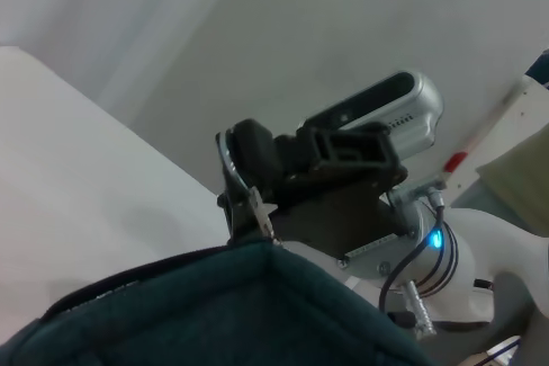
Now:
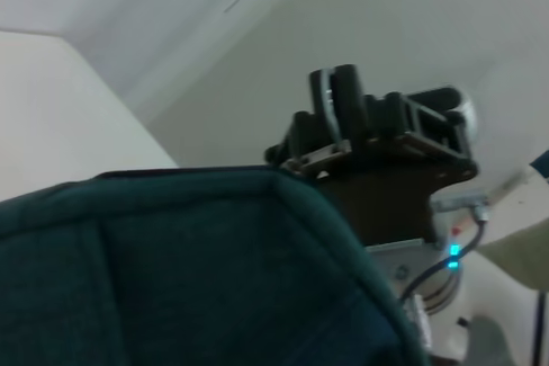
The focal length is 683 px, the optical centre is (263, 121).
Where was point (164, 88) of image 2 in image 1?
[142, 73]
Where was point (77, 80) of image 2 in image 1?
[38, 88]
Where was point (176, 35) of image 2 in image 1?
[138, 18]
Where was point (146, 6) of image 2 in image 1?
out of view
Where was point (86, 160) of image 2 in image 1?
[60, 170]
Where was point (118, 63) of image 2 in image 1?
[85, 60]
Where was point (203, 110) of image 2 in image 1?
[187, 87]
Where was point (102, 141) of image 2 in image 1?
[76, 145]
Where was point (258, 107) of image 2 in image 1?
[241, 73]
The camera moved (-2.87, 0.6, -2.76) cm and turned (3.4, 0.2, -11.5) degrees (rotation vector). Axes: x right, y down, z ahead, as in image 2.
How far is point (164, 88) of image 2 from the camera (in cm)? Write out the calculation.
Match in image 1: (142, 73)
Lens distortion: small
Without the rotation = (142, 73) rotated by (-3.4, -0.2, 11.5) degrees = (148, 90)
Shift in x = 148 - 164 = -16 px
Pixels from centre = 148 - 263 = -115 px
Depth = (focal length * move right - pixels from centre * move ahead) / shift = (683 * (-2.87) - (-115) * (-2.76)) / (-16) = (-1960.21 - 317.4) / (-16) = -2277.61 / (-16) = 142.4 cm
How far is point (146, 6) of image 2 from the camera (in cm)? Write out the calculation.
Match in image 1: out of view, so can't triangulate
Depth ≈ 90.6 cm
